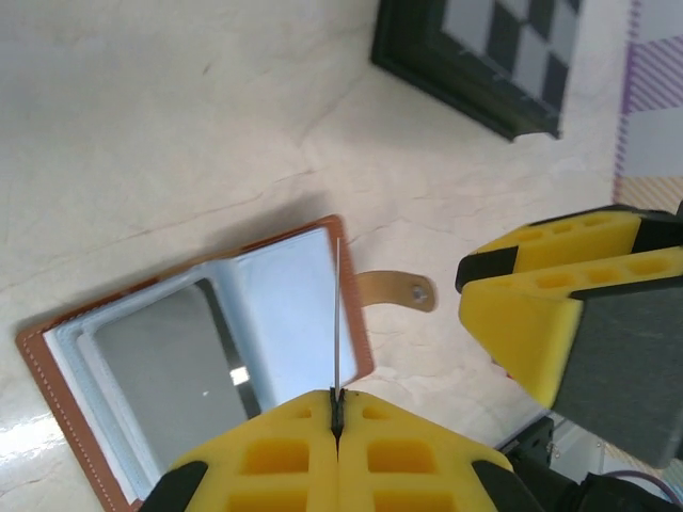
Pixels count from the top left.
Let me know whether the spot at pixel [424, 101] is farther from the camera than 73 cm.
no

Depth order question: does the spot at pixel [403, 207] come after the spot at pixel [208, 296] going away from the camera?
yes

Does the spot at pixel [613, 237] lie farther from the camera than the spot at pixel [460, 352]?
no

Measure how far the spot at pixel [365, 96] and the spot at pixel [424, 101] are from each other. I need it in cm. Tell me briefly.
Straight line: 5.6 cm.

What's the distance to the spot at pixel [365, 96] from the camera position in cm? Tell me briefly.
About 26.0 cm from the camera.

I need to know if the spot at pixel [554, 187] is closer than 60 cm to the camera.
yes

